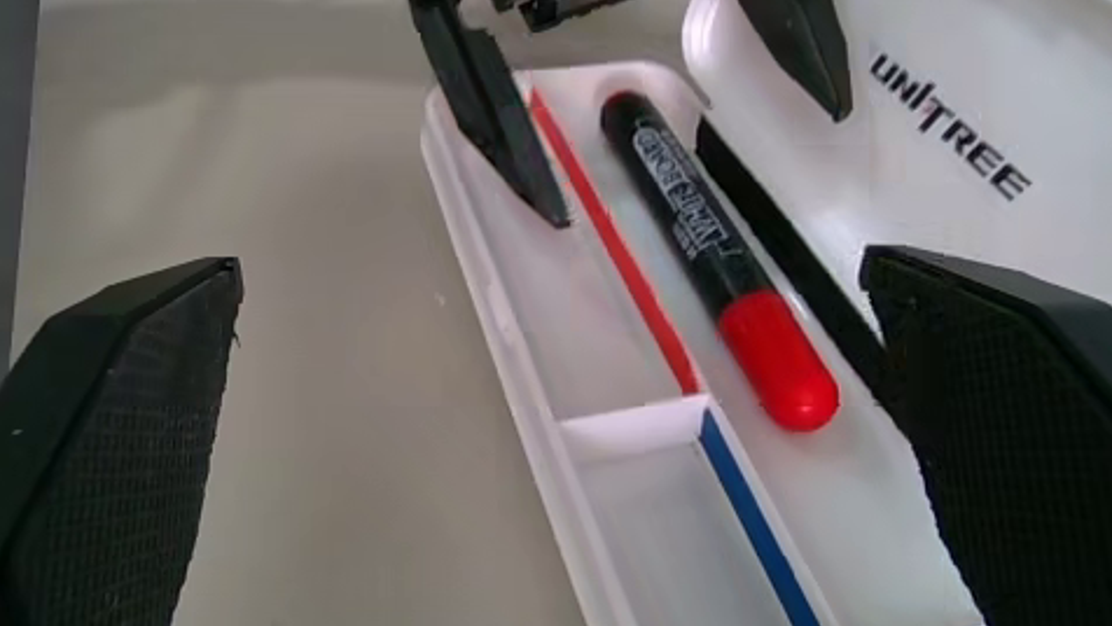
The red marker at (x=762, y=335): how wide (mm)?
18 mm
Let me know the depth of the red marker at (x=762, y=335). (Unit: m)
0.230 m
